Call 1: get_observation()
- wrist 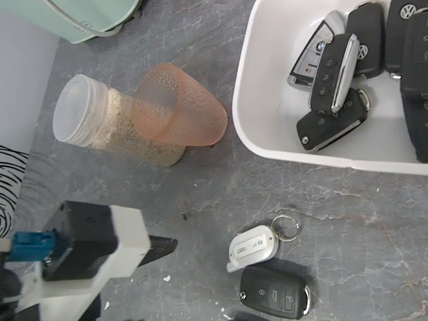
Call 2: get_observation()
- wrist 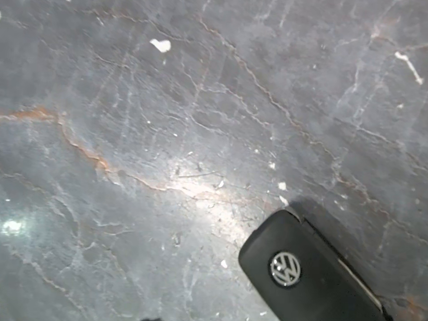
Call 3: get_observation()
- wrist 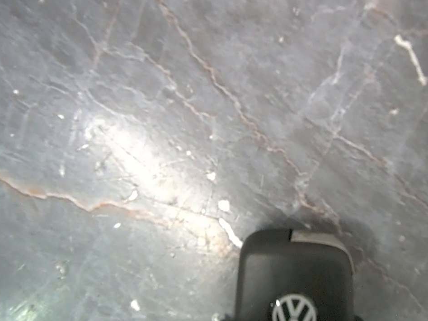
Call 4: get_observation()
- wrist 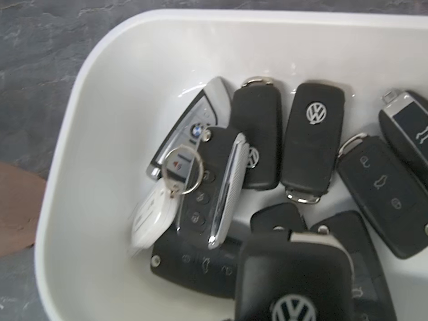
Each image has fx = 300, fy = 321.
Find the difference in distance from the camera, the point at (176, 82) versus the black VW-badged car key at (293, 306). 143 millimeters
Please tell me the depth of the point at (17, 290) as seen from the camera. 279 millimeters
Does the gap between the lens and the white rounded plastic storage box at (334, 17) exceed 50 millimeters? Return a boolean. true
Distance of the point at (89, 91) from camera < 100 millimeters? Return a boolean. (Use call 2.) false
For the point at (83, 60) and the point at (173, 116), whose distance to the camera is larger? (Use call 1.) the point at (83, 60)
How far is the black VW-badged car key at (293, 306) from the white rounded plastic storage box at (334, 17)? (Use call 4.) 115 millimeters
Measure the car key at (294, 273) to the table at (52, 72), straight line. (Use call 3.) 94 millimeters
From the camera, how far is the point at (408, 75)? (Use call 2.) 105 millimeters
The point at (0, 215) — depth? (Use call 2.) 216 millimeters
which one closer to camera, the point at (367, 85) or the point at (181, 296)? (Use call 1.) the point at (367, 85)
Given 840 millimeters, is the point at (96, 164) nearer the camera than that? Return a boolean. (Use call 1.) true
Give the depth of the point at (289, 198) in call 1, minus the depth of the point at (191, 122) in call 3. 185 millimeters
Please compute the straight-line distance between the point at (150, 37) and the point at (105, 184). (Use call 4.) 86 millimeters
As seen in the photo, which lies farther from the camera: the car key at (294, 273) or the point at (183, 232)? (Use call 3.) the point at (183, 232)
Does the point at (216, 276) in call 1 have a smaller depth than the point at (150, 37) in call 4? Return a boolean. false
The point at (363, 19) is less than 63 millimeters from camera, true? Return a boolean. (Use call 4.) false
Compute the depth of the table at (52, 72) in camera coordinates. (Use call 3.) 111 millimeters
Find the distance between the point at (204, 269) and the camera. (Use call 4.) 192 millimeters
